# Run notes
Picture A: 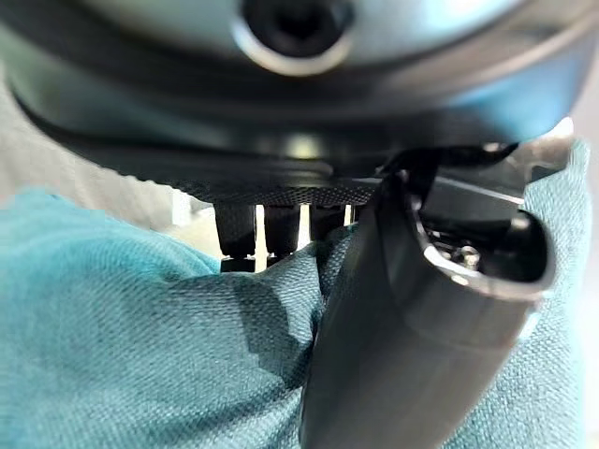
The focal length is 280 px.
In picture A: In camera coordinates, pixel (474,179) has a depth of 6.2 centimeters.
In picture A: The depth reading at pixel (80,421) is 8.4 centimeters.
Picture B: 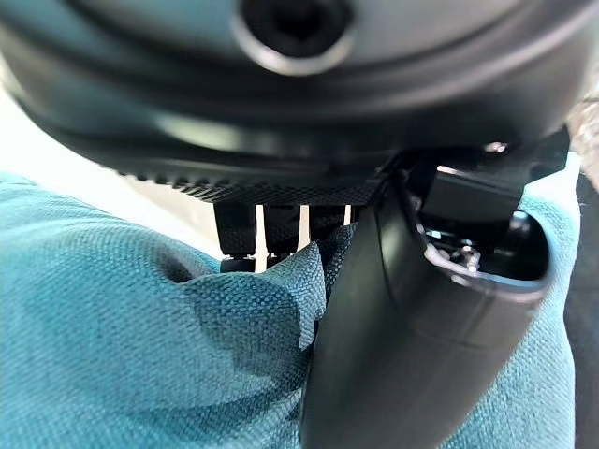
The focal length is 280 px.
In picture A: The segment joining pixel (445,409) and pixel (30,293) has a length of 14.4 centimeters.
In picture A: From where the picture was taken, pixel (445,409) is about 8.4 centimeters away.
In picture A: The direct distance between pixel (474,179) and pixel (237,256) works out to 12.0 centimeters.
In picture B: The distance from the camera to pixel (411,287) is 7.0 centimeters.
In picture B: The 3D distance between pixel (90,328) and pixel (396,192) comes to 10.4 centimeters.
